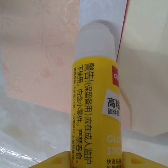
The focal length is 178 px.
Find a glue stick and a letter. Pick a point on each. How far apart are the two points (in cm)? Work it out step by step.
Glue stick: at (95, 98), depth: about 7.7 cm
Letter: at (101, 3), depth: about 10.0 cm
Gap in the image plane: about 5.3 cm
Depth gap = 10.0 - 7.7 = 2.3 cm
Total distance = sqrt(gap in the image plane^2 + depth gap^2) = sqrt(5.3^2 + 2.3^2) = 5.8 cm
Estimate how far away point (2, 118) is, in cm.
18.2
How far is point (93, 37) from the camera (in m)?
0.086
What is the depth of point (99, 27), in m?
0.089
